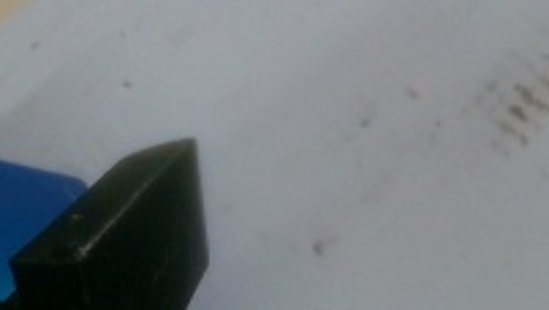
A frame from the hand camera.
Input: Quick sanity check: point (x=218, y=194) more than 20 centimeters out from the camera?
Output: yes
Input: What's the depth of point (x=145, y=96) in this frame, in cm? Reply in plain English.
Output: In this image, the depth of point (x=145, y=96) is roughly 37.5 centimeters.
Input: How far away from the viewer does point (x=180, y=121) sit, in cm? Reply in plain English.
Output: The estimated depth of point (x=180, y=121) from the camera is 36.7 centimeters.
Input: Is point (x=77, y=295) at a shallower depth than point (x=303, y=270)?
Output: yes
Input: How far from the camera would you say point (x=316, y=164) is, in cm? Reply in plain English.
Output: In this image, the depth of point (x=316, y=164) is roughly 34.0 centimeters.
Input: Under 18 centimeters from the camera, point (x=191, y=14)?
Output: no
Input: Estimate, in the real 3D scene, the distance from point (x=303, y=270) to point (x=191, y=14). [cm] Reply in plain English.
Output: The vector from point (x=303, y=270) to point (x=191, y=14) has a length of 17.0 centimeters.
